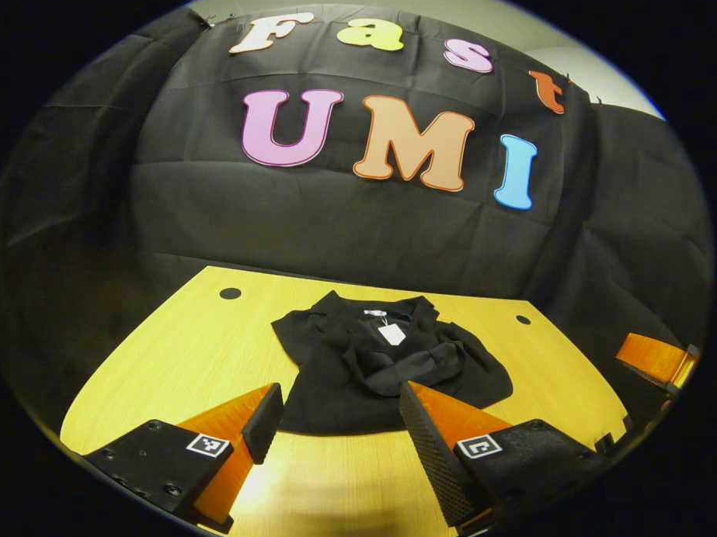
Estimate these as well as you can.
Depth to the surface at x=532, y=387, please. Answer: 323 millimeters.
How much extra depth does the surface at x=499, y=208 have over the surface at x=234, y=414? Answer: 573 millimeters.
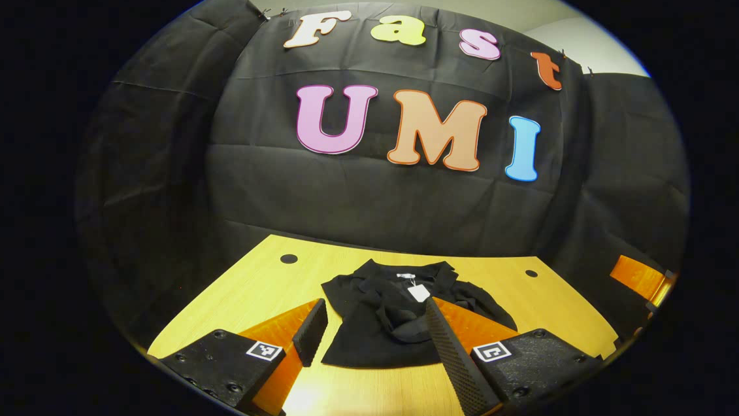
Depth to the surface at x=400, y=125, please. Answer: 615 millimeters.
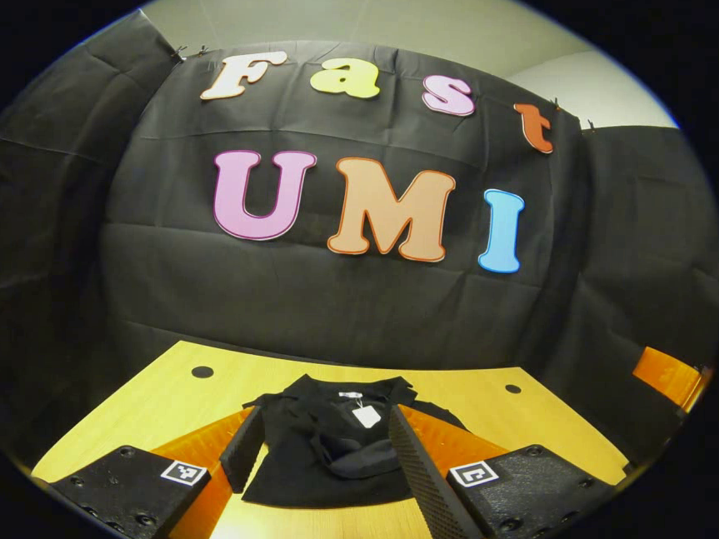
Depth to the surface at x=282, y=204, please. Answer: 647 millimeters.
